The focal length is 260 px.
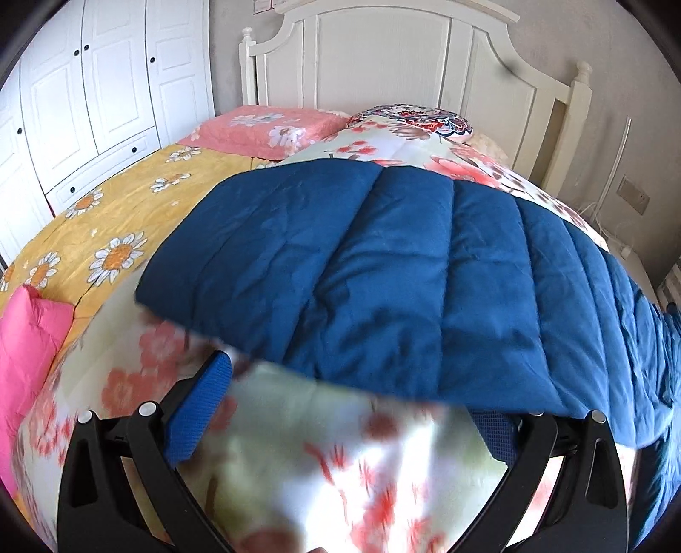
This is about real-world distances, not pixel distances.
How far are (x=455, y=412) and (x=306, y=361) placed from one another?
0.191 feet

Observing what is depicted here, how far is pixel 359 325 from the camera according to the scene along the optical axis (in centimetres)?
8.3

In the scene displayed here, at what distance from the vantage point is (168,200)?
1.943ft

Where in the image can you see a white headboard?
(383, 55)

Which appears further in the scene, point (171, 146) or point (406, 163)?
point (171, 146)

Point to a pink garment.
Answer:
[30,340]

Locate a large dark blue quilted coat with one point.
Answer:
(383, 272)

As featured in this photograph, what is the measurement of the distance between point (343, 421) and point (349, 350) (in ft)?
0.090

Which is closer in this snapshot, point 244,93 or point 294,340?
point 294,340

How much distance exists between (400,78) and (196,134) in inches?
34.62

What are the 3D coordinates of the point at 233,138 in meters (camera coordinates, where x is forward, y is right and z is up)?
(0.815, -0.407, 0.532)

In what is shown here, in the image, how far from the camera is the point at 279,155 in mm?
747

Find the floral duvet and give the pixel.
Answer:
[297,446]

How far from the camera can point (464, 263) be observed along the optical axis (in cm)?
10.0

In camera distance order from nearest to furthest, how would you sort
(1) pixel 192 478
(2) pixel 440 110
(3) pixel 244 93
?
(1) pixel 192 478, (2) pixel 440 110, (3) pixel 244 93

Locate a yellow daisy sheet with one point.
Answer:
(106, 229)

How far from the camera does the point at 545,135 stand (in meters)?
0.586

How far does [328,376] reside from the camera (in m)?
0.076

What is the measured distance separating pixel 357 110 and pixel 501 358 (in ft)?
3.691

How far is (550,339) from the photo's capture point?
0.242 ft

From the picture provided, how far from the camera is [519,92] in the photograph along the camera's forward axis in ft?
1.788

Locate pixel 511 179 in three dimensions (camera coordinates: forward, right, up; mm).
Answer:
(208, 169, 102)
